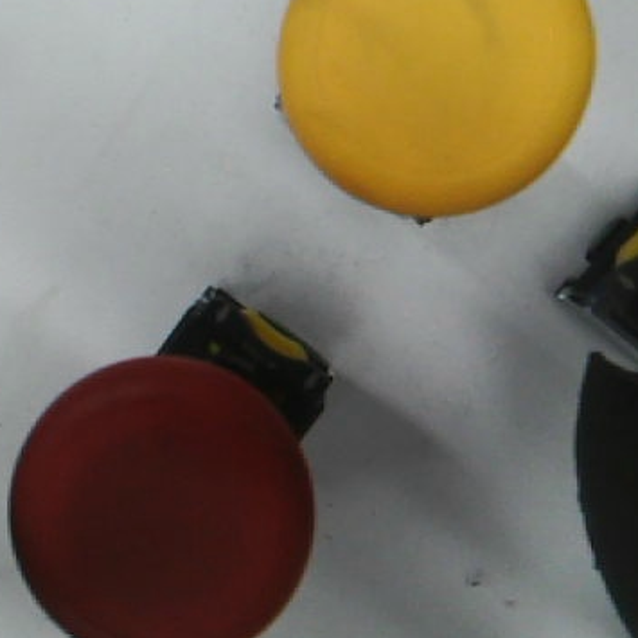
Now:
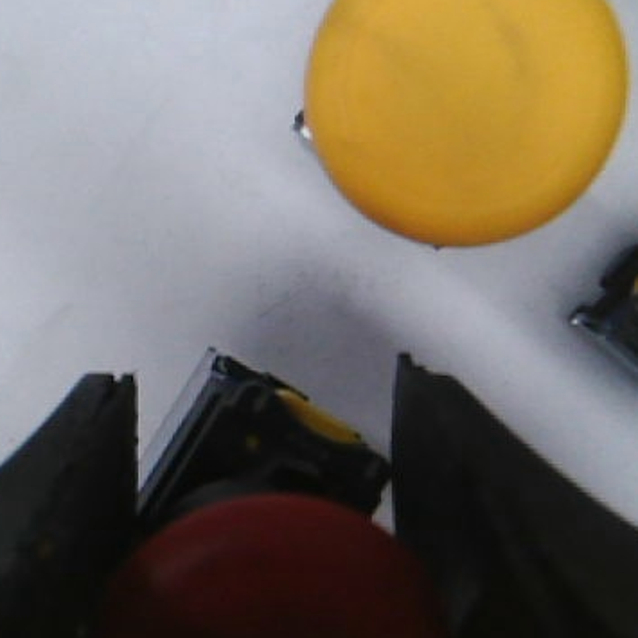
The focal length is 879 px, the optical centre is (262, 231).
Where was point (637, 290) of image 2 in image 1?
[620, 261]
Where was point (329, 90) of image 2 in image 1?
[302, 64]
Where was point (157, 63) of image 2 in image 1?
[140, 48]
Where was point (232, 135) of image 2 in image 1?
[216, 118]
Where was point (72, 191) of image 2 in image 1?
[59, 176]
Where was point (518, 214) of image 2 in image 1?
[490, 182]
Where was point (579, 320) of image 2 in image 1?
[565, 294]
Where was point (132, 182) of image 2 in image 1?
[118, 166]
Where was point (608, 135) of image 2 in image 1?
[577, 102]
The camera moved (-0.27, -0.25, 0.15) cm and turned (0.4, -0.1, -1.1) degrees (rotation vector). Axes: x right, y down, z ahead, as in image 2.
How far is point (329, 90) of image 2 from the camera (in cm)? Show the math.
Same point in image 1: (302, 64)
Lens distortion: small
Without the rotation = (302, 64) rotated by (-0.4, 0.1, 1.1) degrees = (307, 71)
Shift in x = 307 - 329 = -22 px
Pixels from centre = 307 - 262 = 45 px
Depth = (focal length * move right - pixels from centre * move ahead) / shift = (879 * (-0.27) - 45 * 0.15) / (-22) = (-237.33 - 6.75) / (-22) = -244.08 / (-22) = 11.1 cm
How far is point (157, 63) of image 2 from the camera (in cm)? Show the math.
Same point in image 1: (140, 48)
Lens distortion: small
Without the rotation = (140, 48) rotated by (-0.4, 0.1, 1.1) degrees = (145, 52)
Shift in x = 145 - 157 = -12 px
Pixels from centre = 145 - 262 = -117 px
Depth = (focal length * move right - pixels from centre * move ahead) / shift = (879 * (-0.27) - (-117) * 0.15) / (-12) = (-237.33 - (-17.55)) / (-12) = -219.78 / (-12) = 18.3 cm
